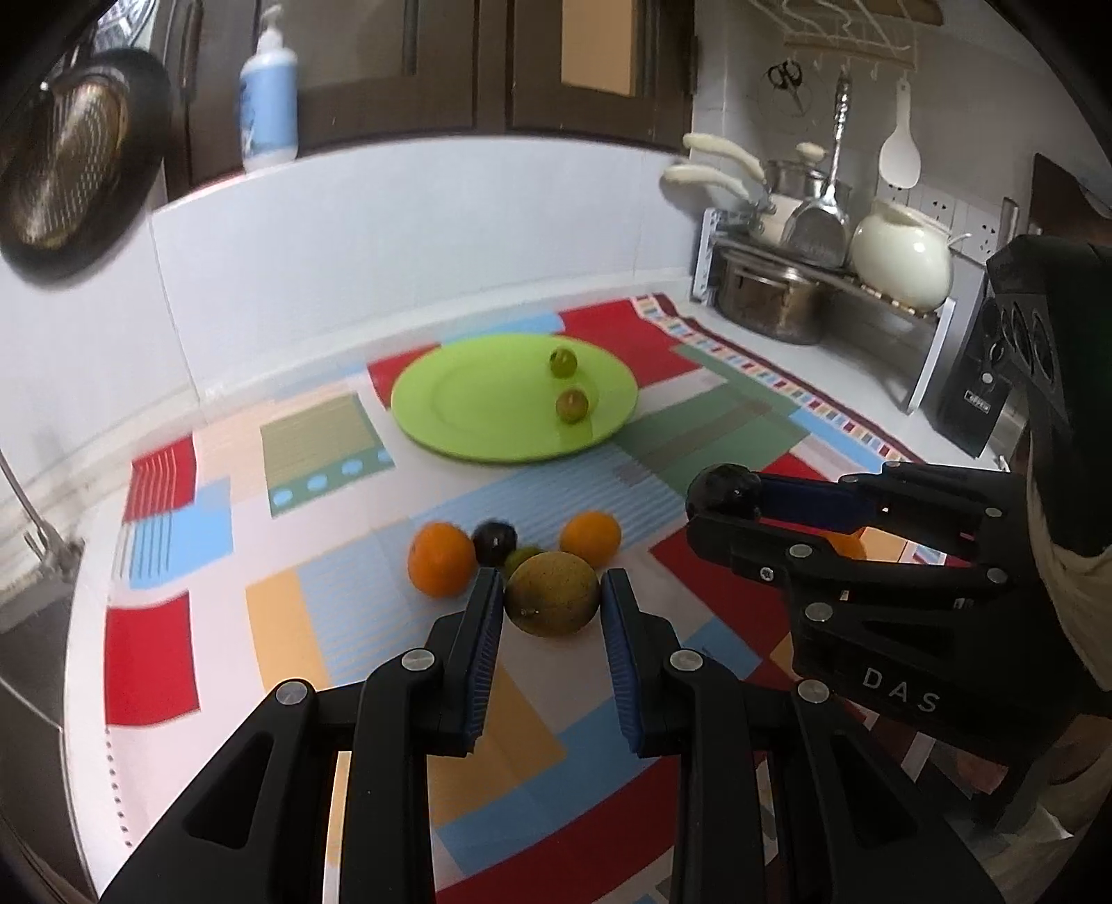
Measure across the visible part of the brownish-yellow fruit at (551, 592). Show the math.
Real size ~ 2.3 cm
Edges: (551, 551), (551, 636)
Size in the image = 636 - 551 = 85 px
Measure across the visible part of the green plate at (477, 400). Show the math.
Real size ~ 21.4 cm
Edges: (391, 398), (636, 398)
Size in the image = 636 - 391 = 245 px
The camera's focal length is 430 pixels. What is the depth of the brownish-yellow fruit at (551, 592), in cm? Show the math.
Distance from the camera = focal length * real size / size in the image = 430 * 2.3 / 85 = 11.6 cm
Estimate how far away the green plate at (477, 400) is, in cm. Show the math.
Distance from the camera = focal length * real size / size in the image = 430 * 21.4 / 245 = 37.6 cm
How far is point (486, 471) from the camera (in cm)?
31.1
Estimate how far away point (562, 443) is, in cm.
31.4
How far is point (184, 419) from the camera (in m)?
0.311
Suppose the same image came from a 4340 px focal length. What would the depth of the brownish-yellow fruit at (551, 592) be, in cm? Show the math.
Distance from the camera = focal length * real size / size in the image = 4340 * 2.3 / 85 = 117.4 cm
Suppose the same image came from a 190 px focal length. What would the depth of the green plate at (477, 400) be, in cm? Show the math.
Distance from the camera = focal length * real size / size in the image = 190 * 21.4 / 245 = 16.6 cm
